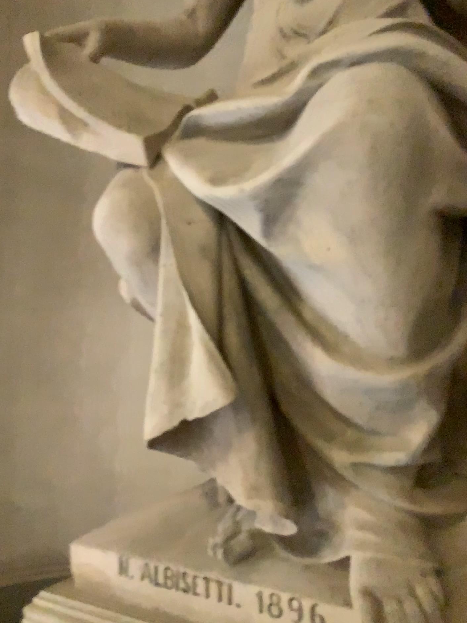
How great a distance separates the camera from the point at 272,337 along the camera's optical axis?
1278 mm

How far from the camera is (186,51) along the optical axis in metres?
1.97

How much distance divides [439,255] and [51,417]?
1.92 metres

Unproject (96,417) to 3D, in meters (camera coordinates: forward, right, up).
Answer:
(2.47, -0.65, -0.50)

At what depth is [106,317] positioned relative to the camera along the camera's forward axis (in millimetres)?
2528

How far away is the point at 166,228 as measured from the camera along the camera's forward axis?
4.05 feet

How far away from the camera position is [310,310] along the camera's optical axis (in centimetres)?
119

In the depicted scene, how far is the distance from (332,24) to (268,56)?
240 mm

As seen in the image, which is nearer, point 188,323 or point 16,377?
point 188,323

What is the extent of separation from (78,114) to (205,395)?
834mm

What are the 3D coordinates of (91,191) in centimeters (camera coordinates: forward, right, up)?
(263, -72, 61)

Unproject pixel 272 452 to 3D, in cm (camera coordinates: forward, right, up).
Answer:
(123, 9, -33)

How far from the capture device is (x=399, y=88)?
1012 millimetres

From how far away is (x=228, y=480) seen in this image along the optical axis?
4.08 ft

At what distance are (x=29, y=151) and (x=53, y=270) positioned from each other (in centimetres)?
58

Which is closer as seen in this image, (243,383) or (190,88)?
(243,383)

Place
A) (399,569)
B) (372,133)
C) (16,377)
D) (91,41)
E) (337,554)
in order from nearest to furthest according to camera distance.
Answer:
1. (372,133)
2. (399,569)
3. (337,554)
4. (91,41)
5. (16,377)

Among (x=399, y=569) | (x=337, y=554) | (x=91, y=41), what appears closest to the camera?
(x=399, y=569)

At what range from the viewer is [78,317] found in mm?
2493

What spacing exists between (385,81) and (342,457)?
0.83 m

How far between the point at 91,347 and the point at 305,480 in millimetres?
1429

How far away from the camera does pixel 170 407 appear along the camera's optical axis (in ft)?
3.92

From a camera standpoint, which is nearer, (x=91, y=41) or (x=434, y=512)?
(x=434, y=512)
